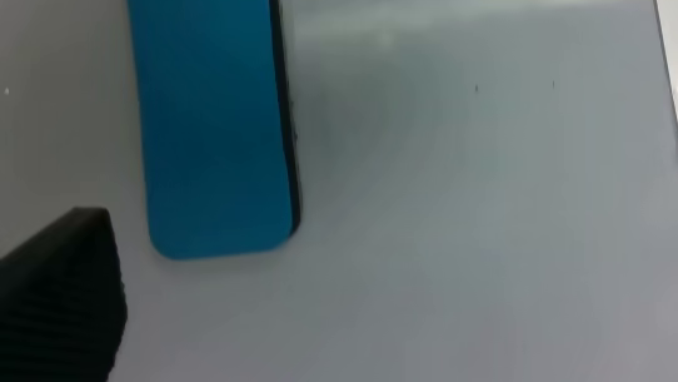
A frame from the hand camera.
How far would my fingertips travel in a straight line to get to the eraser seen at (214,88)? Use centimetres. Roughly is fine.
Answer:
approx. 16 centimetres
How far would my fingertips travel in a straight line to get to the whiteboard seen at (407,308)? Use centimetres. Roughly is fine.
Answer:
approx. 14 centimetres
